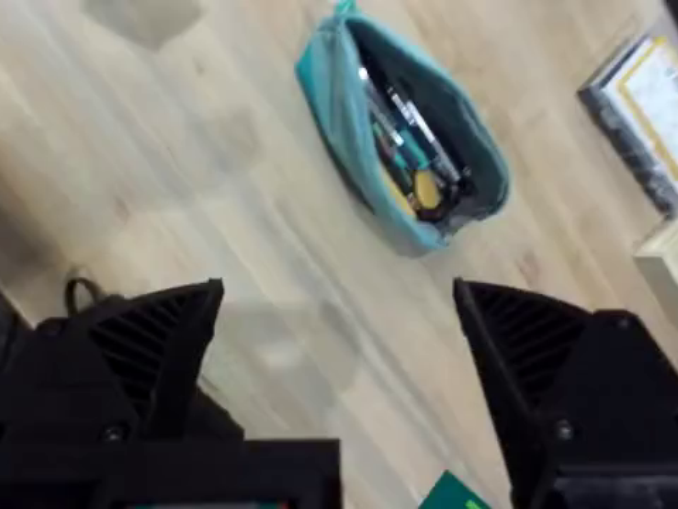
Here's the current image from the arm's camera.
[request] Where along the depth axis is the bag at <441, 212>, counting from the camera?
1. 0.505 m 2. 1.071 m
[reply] 1
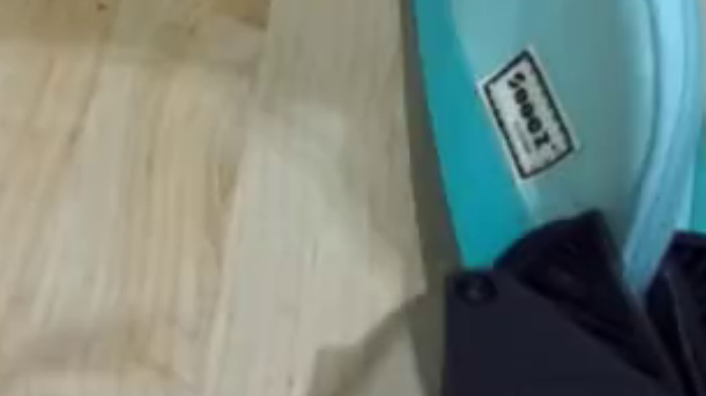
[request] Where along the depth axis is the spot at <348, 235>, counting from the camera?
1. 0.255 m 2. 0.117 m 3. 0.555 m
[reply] 1
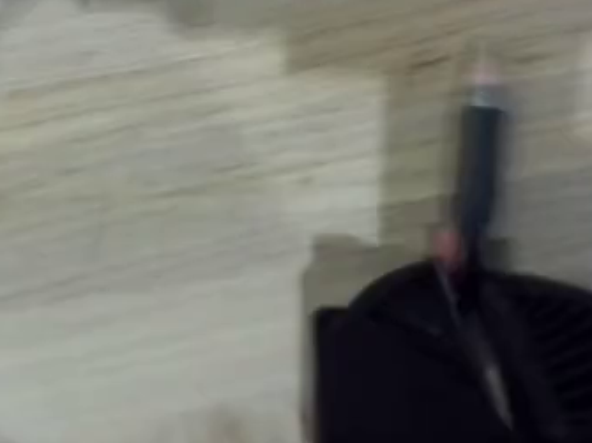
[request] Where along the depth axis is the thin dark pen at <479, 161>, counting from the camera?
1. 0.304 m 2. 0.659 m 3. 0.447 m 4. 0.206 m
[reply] 4
